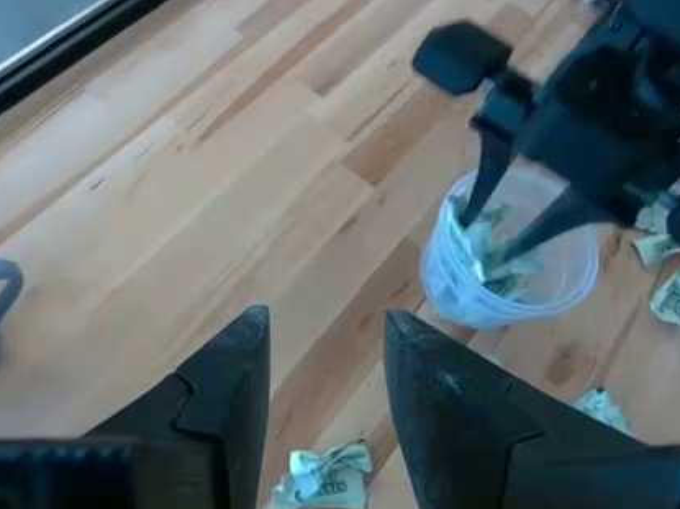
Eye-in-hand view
[request] I wonder if pixel column 471, row 491 is further away from the camera than pixel column 90, row 89. True or false?
[reply] False
[request] Along the viewing direction, how far away is pixel column 344, row 131?
[reply] 46.9 centimeters
[request] Distance, pixel column 471, row 491 to pixel column 344, row 131?
[reply] 42.0 centimeters
[request] Can you measure pixel column 90, row 89 to pixel column 674, row 66?
[reply] 41.4 centimeters
[request] What is the distance between the camera and pixel column 553, row 481?
[reply] 5.6 centimeters
